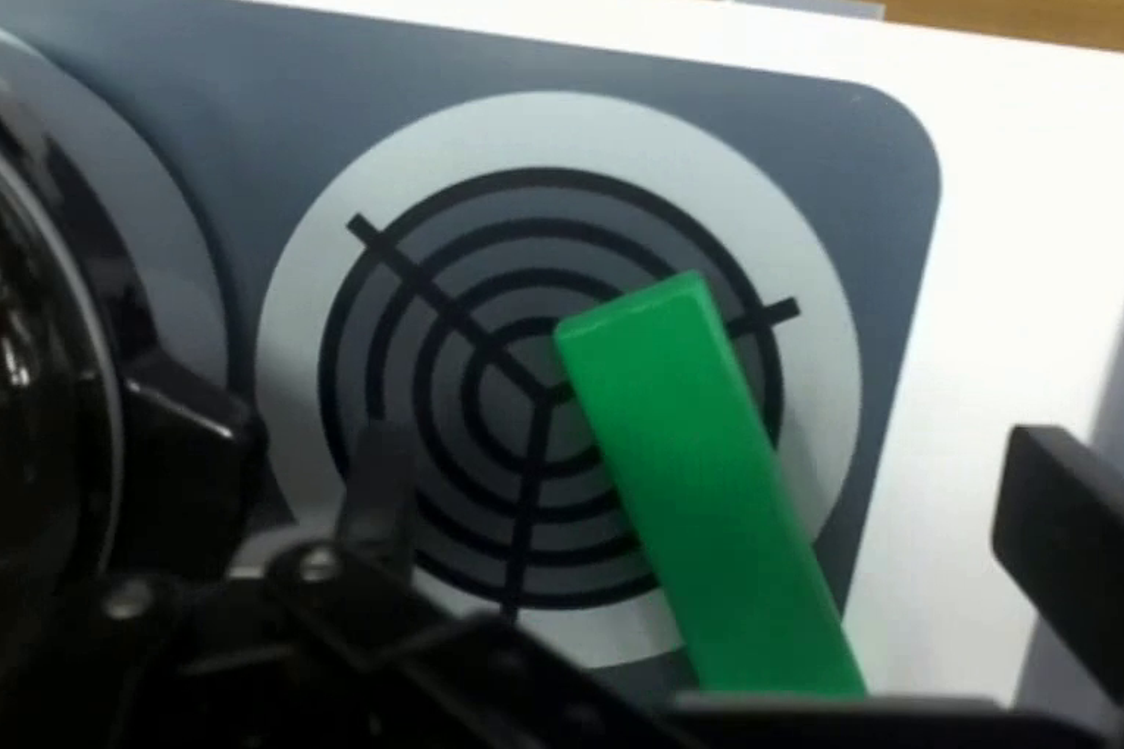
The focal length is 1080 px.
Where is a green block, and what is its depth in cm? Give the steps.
Pixel: (704, 488)
Opposite edges: (640, 539), (781, 480)
Span in pixels = sqrt((781 - 640)^2 + (539 - 480)^2) = 153 px
Physical span: about 2.8 cm
Depth = focal length * physical span / span in pixels = 1080 * 2.8 / 153 = 19.8 cm
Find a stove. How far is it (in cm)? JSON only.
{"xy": [262, 68], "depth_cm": 20.4}
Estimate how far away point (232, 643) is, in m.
0.111
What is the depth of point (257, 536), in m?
0.229
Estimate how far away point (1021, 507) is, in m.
0.154
